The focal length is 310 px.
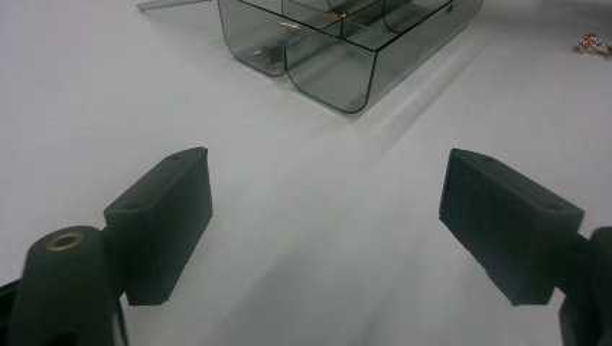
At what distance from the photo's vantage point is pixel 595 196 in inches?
6.00

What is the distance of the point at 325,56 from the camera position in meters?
0.173

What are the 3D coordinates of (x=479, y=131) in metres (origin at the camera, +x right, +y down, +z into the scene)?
(0.102, -0.024, 0.183)

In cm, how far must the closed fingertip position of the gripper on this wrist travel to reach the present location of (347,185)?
4.3

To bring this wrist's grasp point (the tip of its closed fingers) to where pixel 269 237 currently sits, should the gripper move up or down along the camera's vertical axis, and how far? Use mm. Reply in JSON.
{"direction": "down", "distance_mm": 25}

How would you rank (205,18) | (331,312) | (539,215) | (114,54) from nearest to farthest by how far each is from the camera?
(539,215) → (331,312) → (114,54) → (205,18)

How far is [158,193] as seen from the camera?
0.245 feet

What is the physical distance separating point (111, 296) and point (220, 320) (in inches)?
2.50

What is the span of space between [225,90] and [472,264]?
17.1cm

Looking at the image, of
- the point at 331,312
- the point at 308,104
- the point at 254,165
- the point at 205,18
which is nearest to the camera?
the point at 331,312

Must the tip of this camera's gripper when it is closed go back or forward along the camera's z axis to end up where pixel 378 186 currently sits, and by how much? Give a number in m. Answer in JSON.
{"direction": "forward", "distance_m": 0.041}

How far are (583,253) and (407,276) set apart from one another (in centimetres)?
6.6

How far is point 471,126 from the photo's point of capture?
0.187m

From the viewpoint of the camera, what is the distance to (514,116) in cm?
19.5

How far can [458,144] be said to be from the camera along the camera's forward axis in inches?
6.89

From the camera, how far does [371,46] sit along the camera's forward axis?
9.69 inches

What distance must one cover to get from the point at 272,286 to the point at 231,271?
0.017 meters

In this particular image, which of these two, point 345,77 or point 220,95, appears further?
point 220,95

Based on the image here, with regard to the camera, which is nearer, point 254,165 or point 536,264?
point 536,264

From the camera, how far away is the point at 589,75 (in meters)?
0.230

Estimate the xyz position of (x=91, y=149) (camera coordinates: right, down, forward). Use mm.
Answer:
(-114, -13, 166)

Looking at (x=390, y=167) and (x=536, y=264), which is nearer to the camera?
(x=536, y=264)

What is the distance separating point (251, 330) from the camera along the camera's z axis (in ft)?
0.352

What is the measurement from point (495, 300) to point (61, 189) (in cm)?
19.3

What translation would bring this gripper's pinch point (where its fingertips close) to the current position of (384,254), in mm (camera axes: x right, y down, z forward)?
(22, 31, 17)

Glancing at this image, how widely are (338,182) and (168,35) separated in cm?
20.3

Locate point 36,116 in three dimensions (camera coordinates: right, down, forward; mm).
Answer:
(-159, -34, 183)
